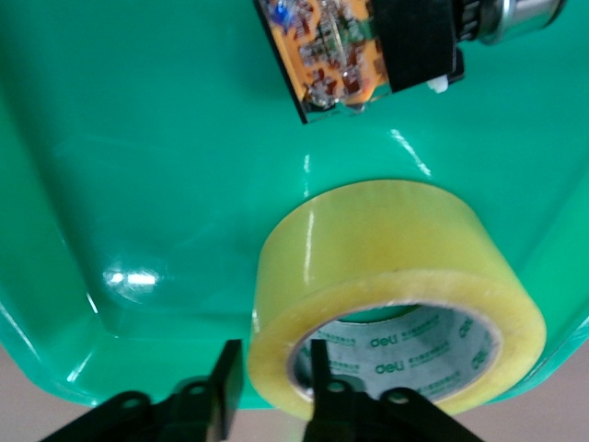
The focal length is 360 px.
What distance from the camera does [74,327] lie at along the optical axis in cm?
17.4

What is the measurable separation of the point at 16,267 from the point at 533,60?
0.646 feet

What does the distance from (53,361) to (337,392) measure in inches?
5.52

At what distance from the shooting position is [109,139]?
0.125 meters

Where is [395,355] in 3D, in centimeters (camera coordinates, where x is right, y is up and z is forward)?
(4.8, -6.4, 17.3)

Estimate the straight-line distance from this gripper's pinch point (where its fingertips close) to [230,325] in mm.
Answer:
42

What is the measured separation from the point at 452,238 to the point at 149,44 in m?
0.113

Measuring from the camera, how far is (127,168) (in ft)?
0.434

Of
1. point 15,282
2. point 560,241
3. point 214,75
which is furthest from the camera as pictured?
point 560,241

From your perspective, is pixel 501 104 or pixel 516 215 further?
pixel 516 215

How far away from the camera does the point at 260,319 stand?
4.92 inches

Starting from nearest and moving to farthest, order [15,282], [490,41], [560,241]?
1. [490,41]
2. [15,282]
3. [560,241]

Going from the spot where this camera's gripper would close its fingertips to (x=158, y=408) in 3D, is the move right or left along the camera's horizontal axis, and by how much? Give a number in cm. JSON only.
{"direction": "left", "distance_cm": 3.5}

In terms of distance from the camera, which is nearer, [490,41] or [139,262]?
[490,41]

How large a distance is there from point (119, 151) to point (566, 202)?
0.591ft

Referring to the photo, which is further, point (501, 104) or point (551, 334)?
point (551, 334)

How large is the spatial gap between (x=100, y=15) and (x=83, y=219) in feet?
0.263

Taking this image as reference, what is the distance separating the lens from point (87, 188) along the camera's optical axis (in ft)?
0.450

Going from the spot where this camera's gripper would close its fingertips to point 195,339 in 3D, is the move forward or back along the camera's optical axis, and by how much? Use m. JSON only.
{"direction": "forward", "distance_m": 0.037}

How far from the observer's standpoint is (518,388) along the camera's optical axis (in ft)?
0.629

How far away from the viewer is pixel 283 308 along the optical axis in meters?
0.114

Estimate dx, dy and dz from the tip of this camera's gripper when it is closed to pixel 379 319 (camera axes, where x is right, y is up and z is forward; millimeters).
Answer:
(54, 12, 24)

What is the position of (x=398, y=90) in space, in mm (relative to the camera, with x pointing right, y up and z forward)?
(25, 34, 90)

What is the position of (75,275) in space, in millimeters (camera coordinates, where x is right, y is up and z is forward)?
(-102, -23, 163)

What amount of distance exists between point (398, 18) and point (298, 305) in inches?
3.20

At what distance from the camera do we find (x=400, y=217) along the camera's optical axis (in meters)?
0.124

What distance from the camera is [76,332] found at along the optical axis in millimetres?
176
